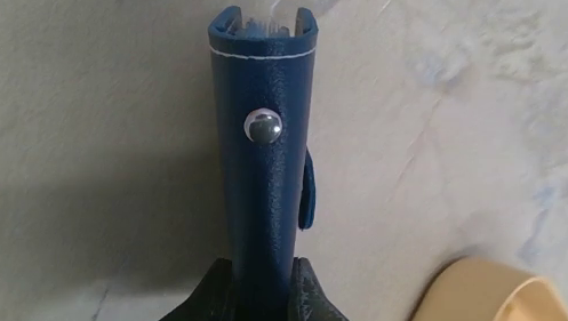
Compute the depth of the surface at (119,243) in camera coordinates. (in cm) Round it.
15 cm
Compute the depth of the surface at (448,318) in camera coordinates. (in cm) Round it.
24 cm
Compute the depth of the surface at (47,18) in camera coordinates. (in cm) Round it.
13 cm
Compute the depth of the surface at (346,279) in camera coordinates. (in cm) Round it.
22 cm
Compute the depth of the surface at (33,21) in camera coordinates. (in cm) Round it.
13 cm
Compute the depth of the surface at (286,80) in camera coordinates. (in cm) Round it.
9 cm
